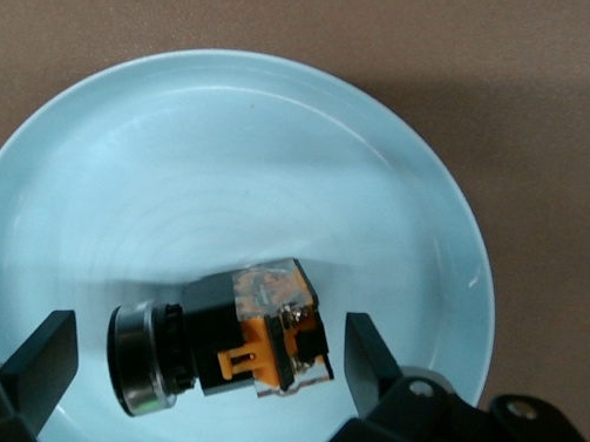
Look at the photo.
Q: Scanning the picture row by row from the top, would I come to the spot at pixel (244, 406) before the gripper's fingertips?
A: No.
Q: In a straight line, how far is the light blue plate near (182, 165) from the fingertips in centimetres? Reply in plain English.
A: Measured from the fingertips, the light blue plate near (182, 165) is 6.3 cm away.
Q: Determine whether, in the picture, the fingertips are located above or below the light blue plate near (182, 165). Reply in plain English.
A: The fingertips appear below the light blue plate near (182, 165) in the picture.
